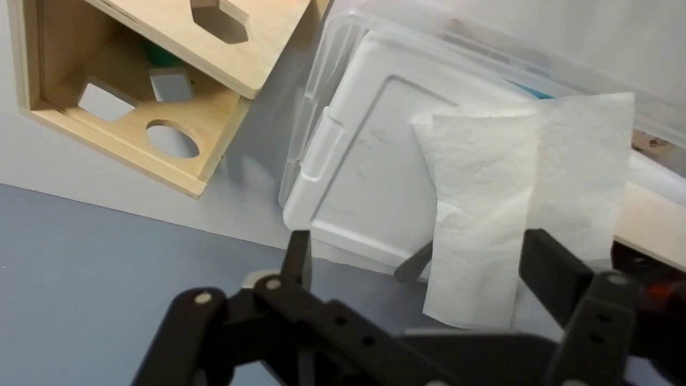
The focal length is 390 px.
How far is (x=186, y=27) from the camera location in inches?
8.95

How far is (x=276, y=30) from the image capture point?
270 millimetres

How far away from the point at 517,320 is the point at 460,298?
0.042 m

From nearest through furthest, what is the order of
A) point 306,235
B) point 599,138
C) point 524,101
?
point 306,235
point 599,138
point 524,101

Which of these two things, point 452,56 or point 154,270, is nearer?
point 452,56

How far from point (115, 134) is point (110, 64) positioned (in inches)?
2.72

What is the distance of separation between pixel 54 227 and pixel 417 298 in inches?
22.11

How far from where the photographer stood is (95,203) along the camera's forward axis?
0.622 meters

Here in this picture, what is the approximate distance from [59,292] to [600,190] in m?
0.643

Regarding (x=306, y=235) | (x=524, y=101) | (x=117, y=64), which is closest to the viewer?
(x=306, y=235)

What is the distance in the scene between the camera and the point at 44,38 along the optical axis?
24.7 cm

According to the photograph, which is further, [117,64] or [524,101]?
[117,64]

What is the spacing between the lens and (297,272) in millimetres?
125

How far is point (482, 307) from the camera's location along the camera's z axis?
0.980 ft

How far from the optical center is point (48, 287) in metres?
0.545

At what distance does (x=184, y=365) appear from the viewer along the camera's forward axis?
0.084 metres

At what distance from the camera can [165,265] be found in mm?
587

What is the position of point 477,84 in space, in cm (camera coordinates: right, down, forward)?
(8.3, -7.0, 24.8)

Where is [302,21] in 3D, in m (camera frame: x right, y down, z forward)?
(-0.038, -0.153, 0.347)

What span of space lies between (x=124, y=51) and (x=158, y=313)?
0.362m

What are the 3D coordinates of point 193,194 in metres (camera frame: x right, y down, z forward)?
(-0.127, -0.001, 0.327)

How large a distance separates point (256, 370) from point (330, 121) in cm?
39.0

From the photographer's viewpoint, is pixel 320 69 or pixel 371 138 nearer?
pixel 320 69
